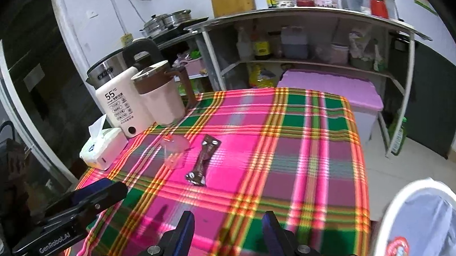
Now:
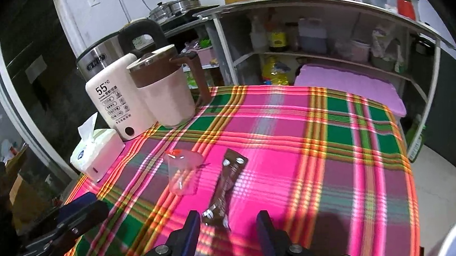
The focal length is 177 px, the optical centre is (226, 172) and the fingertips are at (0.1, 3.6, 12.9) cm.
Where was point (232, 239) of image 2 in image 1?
[208, 191]
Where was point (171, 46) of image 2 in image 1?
[166, 62]
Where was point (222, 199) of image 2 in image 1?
[200, 165]
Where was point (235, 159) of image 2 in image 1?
[212, 141]
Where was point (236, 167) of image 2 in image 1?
[211, 146]
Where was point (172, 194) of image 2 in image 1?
[167, 168]
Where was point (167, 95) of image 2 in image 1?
[163, 99]
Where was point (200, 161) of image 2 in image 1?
[187, 145]
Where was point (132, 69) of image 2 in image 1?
[136, 80]
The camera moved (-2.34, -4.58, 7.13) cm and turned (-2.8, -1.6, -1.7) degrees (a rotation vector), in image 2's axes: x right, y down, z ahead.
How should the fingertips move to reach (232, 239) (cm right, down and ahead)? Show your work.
Same point in image 1: (208, 191)
Lens distortion: small
Corrected for the turn = (208, 191) rotated by (2.8, 1.6, 1.7) degrees = (213, 182)
Shift in y = 182 - 239 = -57 px
Pixels from centre = 182 - 172 = 10 px
Depth = (focal length · move down - pixels from centre · move ahead) / shift = (177 · (-4.58) - 10 · 7.13) / (-57) = (-810.66 - 71.3) / (-57) = -881.96 / (-57) = 15.5 cm
Right of the camera ≈ 0.6 cm
Down from the camera ≈ 6.2 cm
From the fingertips = (right, down, depth) - fingertips = (0.6, 6.2, 15.5) - (0.1, 3.6, 12.9) = (0.5, 2.6, 2.6) cm
If I closed now, would that point be between the fingertips? no
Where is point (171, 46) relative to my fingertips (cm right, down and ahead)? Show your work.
Same point in image 1: (166, 62)
Lens distortion: too large to triangulate
Depth by eye ≈ 20.4 cm
Right of the camera ≈ -8.1 cm
Down from the camera ≈ -18.7 cm
From the fingertips = (right, down, depth) - fingertips = (-8.1, -18.7, 20.4) - (0.1, 3.6, 12.9) = (-8.2, -22.3, 7.5) cm
If I closed now, would that point be between the fingertips? no
